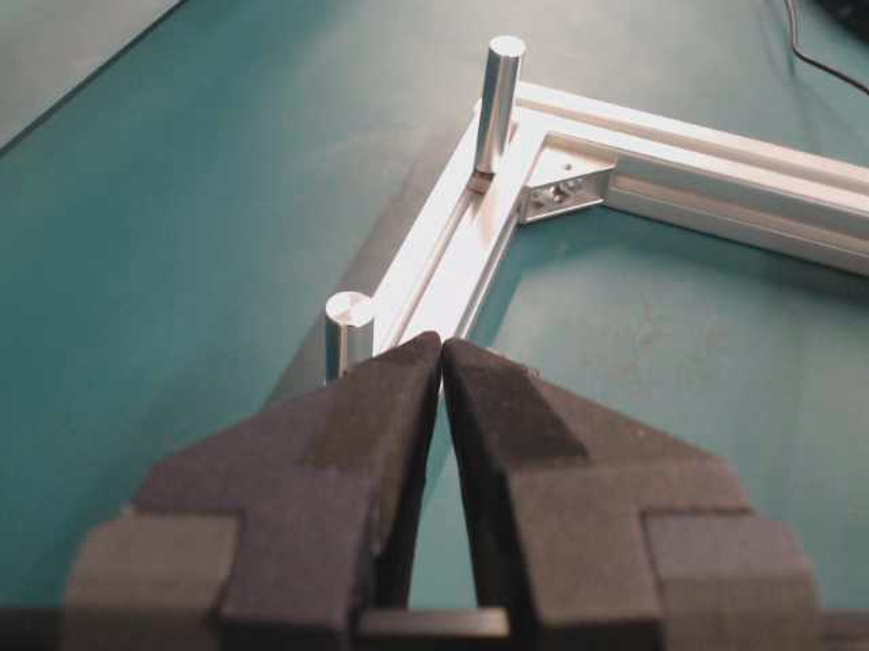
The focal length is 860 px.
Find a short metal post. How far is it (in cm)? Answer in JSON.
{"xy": [348, 308], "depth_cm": 20.8}
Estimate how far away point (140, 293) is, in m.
0.319
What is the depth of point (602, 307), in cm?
32.7
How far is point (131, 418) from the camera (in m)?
0.281
